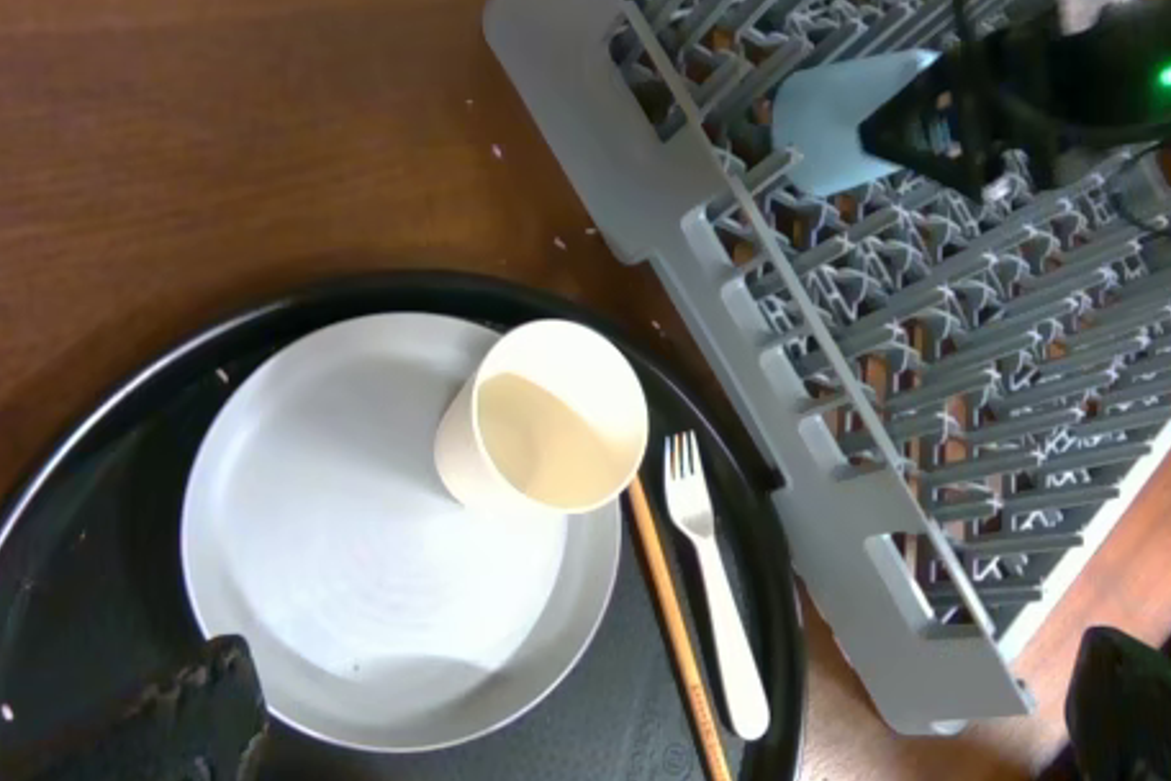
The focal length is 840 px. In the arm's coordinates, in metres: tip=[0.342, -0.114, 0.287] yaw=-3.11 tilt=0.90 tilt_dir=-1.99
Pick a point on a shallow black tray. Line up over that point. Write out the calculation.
Shallow black tray: pixel (68, 623)
Spot straight below the gripper: (320, 663)
Error right in the image ~ -0.089 m
Error up in the image ~ 0.013 m
Image right, in the arm's axes = (cos(yaw), sin(yaw)) = (cos(-3.11), sin(-3.11)) = (-1.000, -0.032)
Image up, in the arm's axes = (-sin(yaw), cos(yaw)) = (0.032, -1.000)
Move = error right * image right + error up * image up = -0.089 * (-1.000, -0.032) + 0.013 * (0.032, -1.000) = (0.089, -0.010) m
Target = tip + move = (0.342, -0.114) + (0.089, -0.010) = (0.431, -0.124) m
Distance to move = sqrt(0.089**2 + (-0.010)**2) = 0.090 m
Lined up before moving (within 0.02 m)? 0.090 >= 0.02, so no
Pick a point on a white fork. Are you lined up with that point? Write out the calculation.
White fork: pixel (684, 471)
Spot straight below the gripper: (320, 663)
Error right in the image ~ 0.168 m
Error up in the image ~ 0.098 m
Image right, in the arm's axes = (cos(yaw), sin(yaw)) = (cos(-3.11), sin(-3.11)) = (-1.000, -0.032)
Image up, in the arm's axes = (-sin(yaw), cos(yaw)) = (0.032, -1.000)
Move = error right * image right + error up * image up = 0.168 * (-1.000, -0.032) + 0.098 * (0.032, -1.000) = (-0.165, -0.103) m
Target = tip + move = (0.342, -0.114) + (-0.165, -0.103) = (0.177, -0.217) m
Distance to move = sqrt((-0.165)**2 + (-0.103)**2) = 0.195 m
Lined up (within 0.02 m)? 0.195 >= 0.02, so no
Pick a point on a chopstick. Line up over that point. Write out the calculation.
Chopstick: pixel (661, 584)
Spot straight below the gripper: (320, 663)
Error right in the image ~ 0.157 m
Error up in the image ~ 0.039 m
Image right, in the arm's axes = (cos(yaw), sin(yaw)) = (cos(-3.11), sin(-3.11)) = (-1.000, -0.032)
Image up, in the arm's axes = (-sin(yaw), cos(yaw)) = (0.032, -1.000)
Move = error right * image right + error up * image up = 0.157 * (-1.000, -0.032) + 0.039 * (0.032, -1.000) = (-0.156, -0.044) m
Target = tip + move = (0.342, -0.114) + (-0.156, -0.044) = (0.186, -0.158) m
Distance to move = sqrt((-0.156)**2 + (-0.044)**2) = 0.162 m
Lined up before moving (within 0.02 m)? 0.162 >= 0.02, so no
